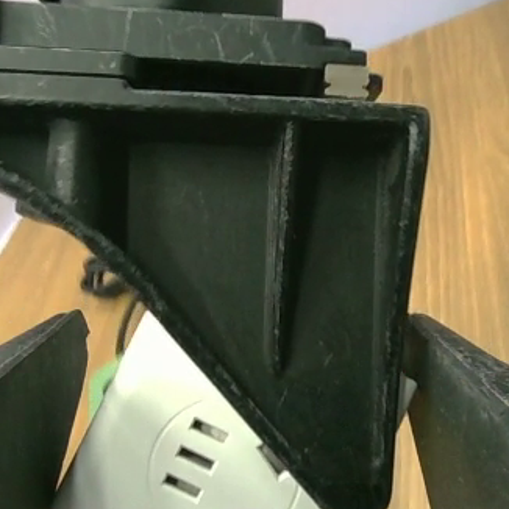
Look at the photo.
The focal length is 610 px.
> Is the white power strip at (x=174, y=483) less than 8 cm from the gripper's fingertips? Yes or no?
Yes
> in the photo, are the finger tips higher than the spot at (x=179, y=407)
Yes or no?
Yes
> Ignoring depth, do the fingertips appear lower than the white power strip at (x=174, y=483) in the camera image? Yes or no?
No
